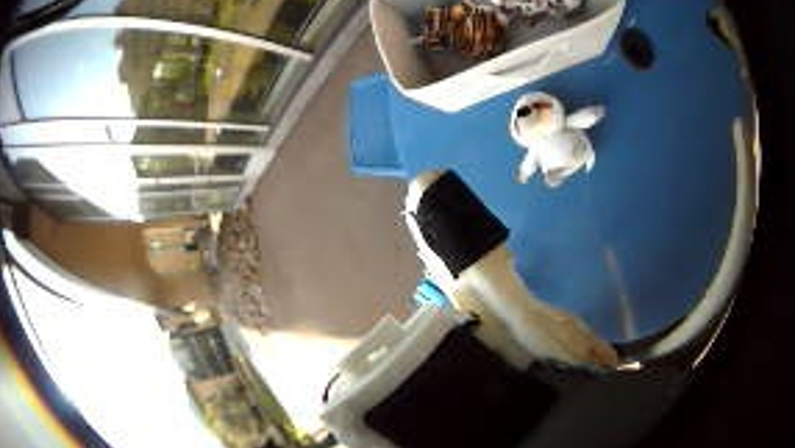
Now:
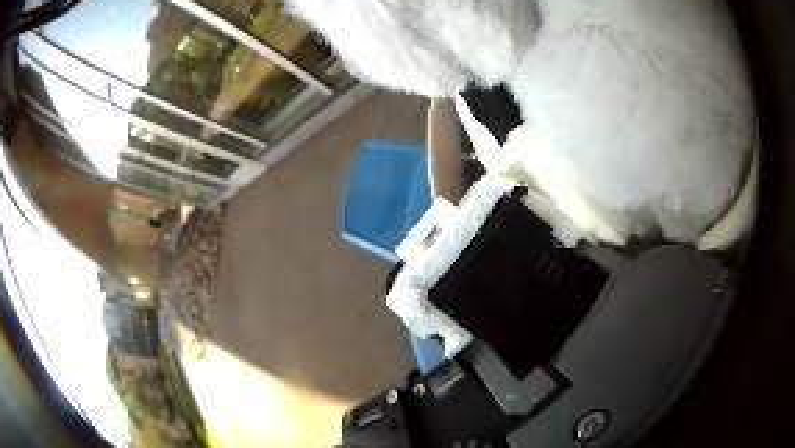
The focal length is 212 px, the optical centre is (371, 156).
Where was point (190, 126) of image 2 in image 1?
[193, 135]
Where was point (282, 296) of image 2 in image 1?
[324, 258]
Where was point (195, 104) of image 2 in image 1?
[191, 112]
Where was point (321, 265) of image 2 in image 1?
[349, 215]
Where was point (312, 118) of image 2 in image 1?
[303, 86]
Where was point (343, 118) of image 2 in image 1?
[330, 77]
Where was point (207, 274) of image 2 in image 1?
[252, 269]
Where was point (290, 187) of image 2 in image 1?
[302, 158]
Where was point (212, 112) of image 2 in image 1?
[209, 114]
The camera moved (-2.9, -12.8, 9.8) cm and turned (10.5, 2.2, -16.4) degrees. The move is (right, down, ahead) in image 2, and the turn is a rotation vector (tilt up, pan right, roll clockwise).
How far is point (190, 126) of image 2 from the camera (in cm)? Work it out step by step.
Match in image 1: (193, 135)
Lens distortion: too large to triangulate
Depth ~ 191.2 cm
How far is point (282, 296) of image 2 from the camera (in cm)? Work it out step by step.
Match in image 1: (324, 258)
Lens distortion: too large to triangulate
Depth ~ 168.8 cm
